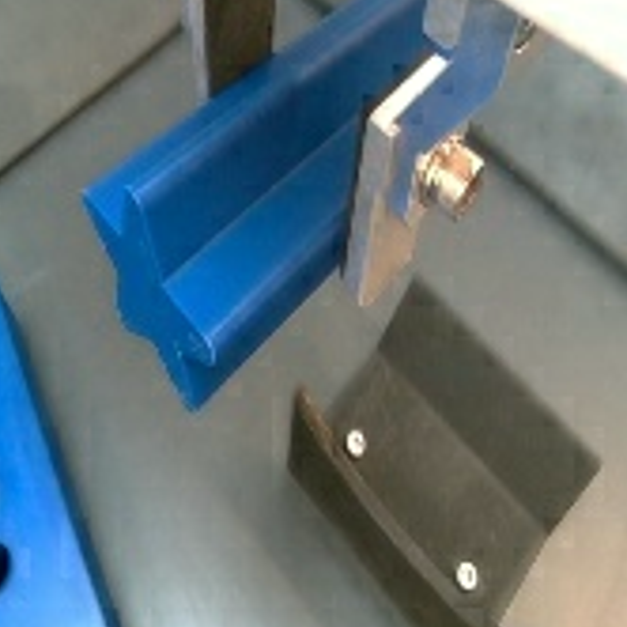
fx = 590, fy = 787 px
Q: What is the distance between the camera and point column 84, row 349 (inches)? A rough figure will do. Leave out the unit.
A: 14
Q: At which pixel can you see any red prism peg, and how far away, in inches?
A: Not in view
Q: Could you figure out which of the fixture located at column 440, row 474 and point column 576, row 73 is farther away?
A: point column 576, row 73
